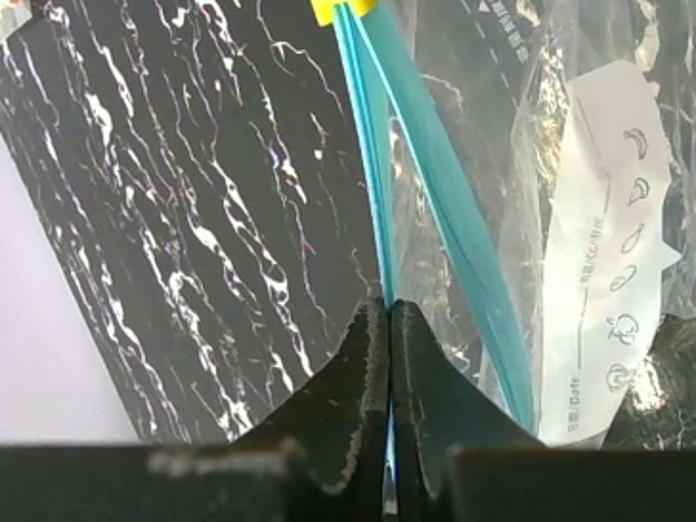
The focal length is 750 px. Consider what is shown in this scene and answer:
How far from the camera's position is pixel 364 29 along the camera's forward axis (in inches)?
4.35

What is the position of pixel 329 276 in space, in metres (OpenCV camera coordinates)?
(-0.010, 0.008, 0.436)

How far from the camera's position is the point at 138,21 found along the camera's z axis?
0.49 metres

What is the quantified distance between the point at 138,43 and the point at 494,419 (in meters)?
0.47

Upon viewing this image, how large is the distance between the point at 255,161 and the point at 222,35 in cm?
7.4

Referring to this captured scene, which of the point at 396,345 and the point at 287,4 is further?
the point at 287,4

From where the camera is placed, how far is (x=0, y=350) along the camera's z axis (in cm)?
79.1

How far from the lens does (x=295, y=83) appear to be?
1.285ft

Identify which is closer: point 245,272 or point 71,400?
point 245,272

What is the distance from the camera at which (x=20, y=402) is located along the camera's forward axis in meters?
0.80

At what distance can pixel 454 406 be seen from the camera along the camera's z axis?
9.2 cm

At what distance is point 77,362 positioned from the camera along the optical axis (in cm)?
83.1

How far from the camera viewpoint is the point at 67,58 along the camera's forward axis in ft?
1.92

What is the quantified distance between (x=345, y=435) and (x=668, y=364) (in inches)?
9.48

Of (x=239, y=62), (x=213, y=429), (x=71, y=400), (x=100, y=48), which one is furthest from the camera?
(x=71, y=400)

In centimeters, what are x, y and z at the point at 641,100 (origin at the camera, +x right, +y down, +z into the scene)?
(8.7, -4.8, 21.4)

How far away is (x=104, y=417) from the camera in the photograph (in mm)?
842

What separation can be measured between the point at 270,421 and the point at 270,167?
35.7cm

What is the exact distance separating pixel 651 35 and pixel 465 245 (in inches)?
5.05

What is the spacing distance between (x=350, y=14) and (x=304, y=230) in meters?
0.33

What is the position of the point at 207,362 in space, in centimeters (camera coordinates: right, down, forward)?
(-11.0, 8.0, 60.7)

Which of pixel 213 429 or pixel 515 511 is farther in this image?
pixel 213 429

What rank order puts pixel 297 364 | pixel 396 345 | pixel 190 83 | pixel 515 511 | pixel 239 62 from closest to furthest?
pixel 515 511, pixel 396 345, pixel 239 62, pixel 190 83, pixel 297 364
